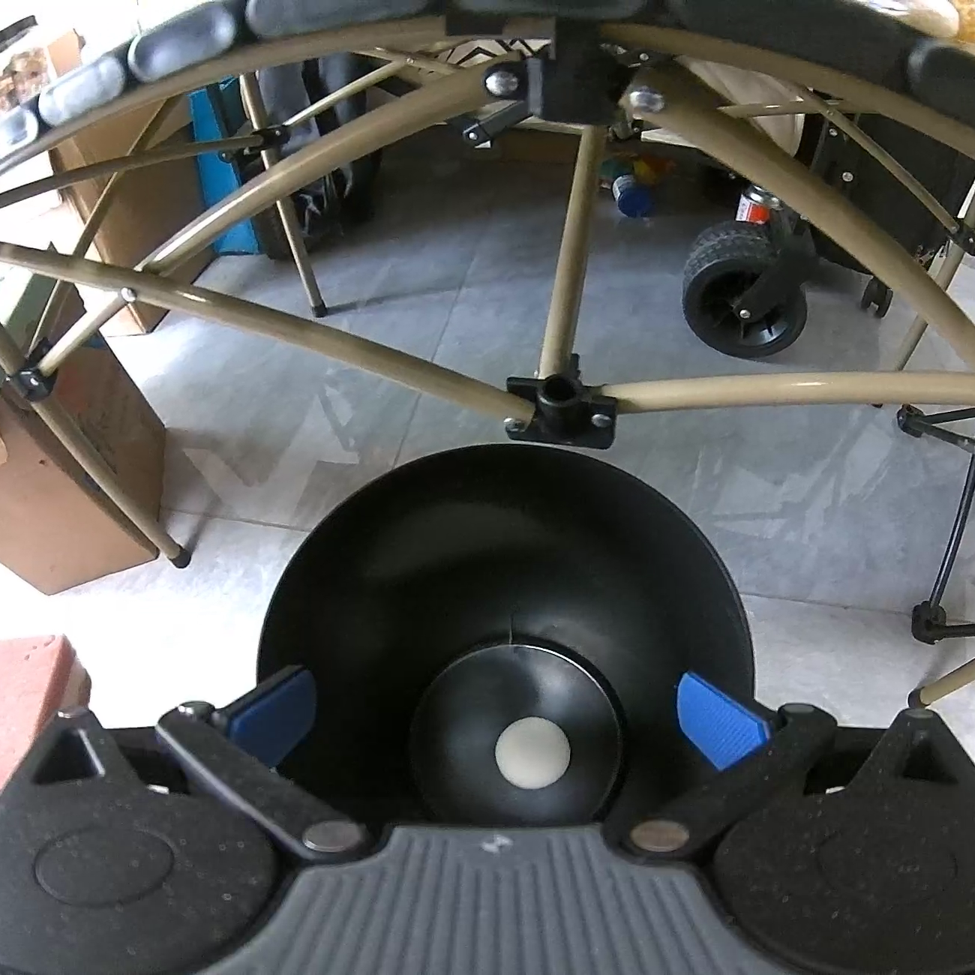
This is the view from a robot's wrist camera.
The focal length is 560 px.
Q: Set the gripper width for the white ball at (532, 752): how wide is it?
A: 0.063 m.
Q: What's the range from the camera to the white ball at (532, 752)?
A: 0.446 m.
